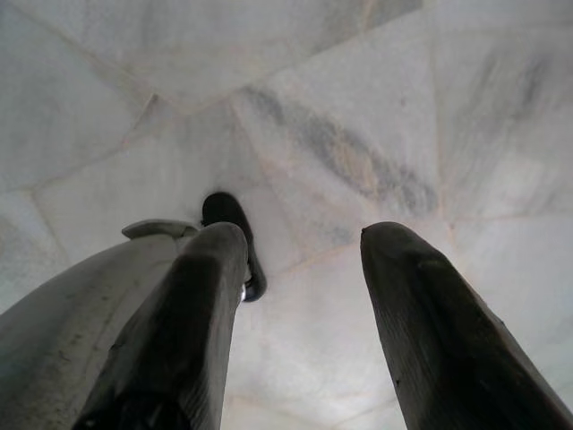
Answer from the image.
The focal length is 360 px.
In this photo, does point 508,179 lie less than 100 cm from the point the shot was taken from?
Yes
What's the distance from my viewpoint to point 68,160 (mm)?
625 mm
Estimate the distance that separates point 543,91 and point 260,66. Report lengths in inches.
19.3 in
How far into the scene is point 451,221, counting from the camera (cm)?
64.2 cm
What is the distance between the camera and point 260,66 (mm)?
607 mm
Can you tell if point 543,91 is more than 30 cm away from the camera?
Yes
